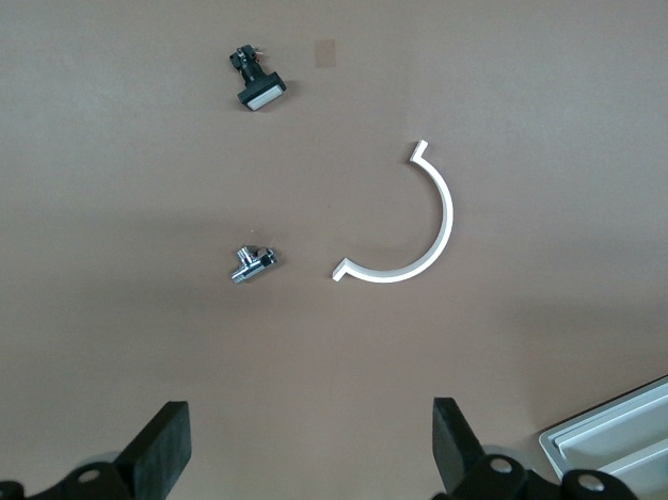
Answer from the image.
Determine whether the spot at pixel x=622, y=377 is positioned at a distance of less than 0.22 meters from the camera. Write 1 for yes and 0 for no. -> 0
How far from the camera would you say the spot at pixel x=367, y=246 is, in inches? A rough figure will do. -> It's about 20 inches away.
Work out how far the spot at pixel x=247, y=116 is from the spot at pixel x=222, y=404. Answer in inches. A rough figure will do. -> I'd say 15 inches.
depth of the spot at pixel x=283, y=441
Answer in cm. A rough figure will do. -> That's 58 centimeters.
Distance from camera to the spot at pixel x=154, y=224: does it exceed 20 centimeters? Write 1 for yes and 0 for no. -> 1
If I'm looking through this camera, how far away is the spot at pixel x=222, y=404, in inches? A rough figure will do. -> The depth is 22 inches.
